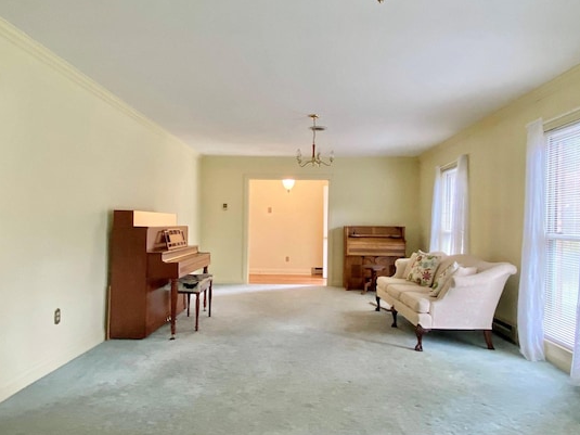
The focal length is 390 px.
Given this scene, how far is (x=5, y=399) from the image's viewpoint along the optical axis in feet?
8.05

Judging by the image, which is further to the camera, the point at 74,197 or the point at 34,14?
the point at 74,197

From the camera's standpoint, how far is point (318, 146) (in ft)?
20.0

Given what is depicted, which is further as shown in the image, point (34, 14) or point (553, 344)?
point (553, 344)

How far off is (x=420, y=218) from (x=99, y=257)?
540 centimetres

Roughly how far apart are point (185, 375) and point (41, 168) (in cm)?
181

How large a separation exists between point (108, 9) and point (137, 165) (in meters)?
2.39

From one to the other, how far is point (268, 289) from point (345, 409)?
4.47 m

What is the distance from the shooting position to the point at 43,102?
2833 mm

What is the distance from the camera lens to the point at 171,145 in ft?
18.4

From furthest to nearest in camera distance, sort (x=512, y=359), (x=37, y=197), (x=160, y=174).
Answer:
1. (x=160, y=174)
2. (x=512, y=359)
3. (x=37, y=197)

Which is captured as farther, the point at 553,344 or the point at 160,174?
the point at 160,174

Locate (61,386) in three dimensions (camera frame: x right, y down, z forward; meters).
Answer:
(-1.55, 1.15, 2.67)

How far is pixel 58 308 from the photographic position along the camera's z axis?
3030mm

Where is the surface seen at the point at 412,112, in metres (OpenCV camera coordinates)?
(1.29, -1.11, 4.15)

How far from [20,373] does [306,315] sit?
9.98 feet

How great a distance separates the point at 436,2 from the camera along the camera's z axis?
2.08 metres

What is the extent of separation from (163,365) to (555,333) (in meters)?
3.21

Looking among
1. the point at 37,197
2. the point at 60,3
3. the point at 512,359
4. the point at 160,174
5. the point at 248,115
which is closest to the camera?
the point at 60,3

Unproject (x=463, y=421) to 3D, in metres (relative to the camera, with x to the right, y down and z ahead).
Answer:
(1.00, 1.18, 2.25)

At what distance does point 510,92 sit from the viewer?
3.53 meters

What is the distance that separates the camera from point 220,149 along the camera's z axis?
652cm

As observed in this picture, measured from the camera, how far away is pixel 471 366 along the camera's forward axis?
10.4 ft
